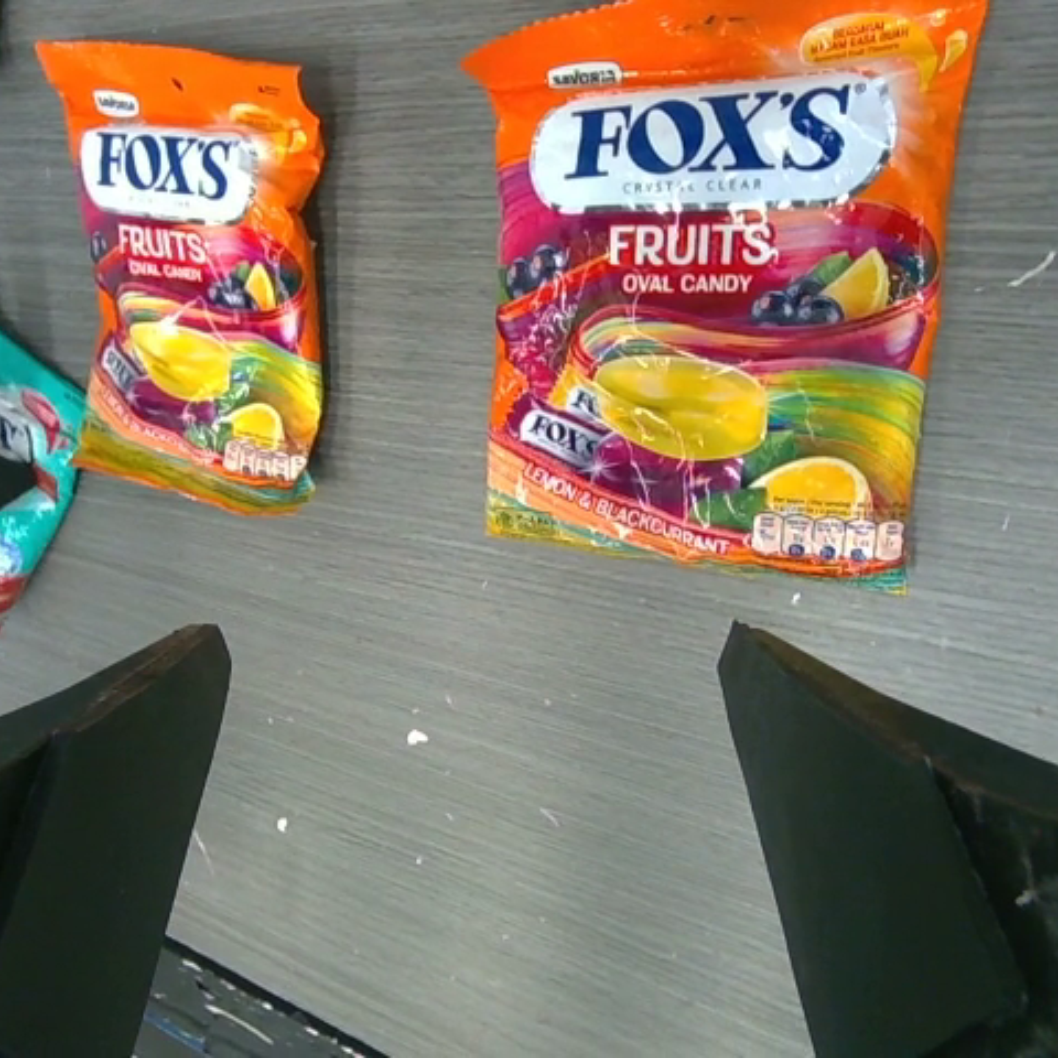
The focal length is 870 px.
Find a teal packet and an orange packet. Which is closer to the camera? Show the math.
Teal packet: pixel (38, 521), depth ≈ 43.0 cm
Orange packet: pixel (728, 287), depth ≈ 24.0 cm
Comparison: 24.0 < 43.0
Closer: orange packet
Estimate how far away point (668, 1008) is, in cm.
34.3
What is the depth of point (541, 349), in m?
0.271
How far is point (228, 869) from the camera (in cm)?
45.6
